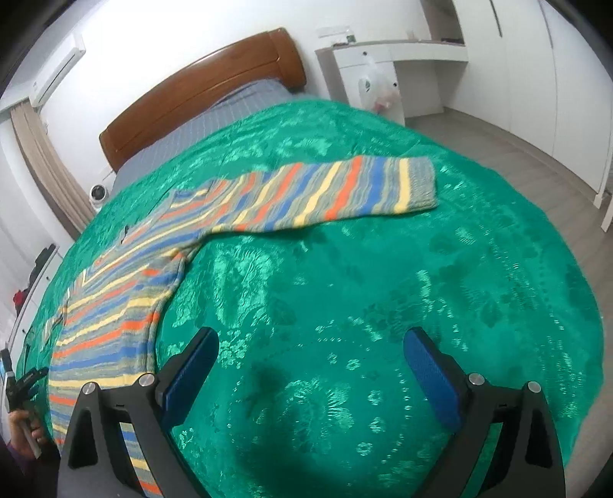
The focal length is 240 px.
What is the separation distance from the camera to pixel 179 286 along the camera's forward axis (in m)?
0.209

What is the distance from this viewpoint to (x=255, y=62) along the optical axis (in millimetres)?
1271

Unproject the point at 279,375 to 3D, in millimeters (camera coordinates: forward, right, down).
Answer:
(129, -18, 66)

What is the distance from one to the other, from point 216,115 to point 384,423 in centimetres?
167.6

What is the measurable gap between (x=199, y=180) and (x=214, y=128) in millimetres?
981

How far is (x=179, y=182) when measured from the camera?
50.5 centimetres

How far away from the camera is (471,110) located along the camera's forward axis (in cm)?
145.3

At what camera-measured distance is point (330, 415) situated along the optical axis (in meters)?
0.105

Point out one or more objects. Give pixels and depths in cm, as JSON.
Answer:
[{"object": "cuff", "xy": [422, 182], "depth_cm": 18.4}, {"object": "wooden headboard", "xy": [199, 96], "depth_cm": 133.6}, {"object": "sweater", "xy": [127, 295], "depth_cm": 21.8}, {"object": "white desk", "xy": [383, 69], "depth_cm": 115.9}]

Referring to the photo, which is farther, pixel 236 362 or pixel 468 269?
pixel 236 362

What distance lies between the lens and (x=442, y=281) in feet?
0.397

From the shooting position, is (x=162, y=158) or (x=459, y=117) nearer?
(x=162, y=158)

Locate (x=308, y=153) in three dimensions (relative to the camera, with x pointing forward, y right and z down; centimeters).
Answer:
(32.2, -0.2, -16.1)

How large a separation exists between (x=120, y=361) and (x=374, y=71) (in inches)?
71.03

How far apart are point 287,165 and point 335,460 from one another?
0.316m

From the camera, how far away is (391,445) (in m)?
0.084

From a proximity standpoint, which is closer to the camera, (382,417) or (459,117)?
(382,417)

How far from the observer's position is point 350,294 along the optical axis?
15.2 cm
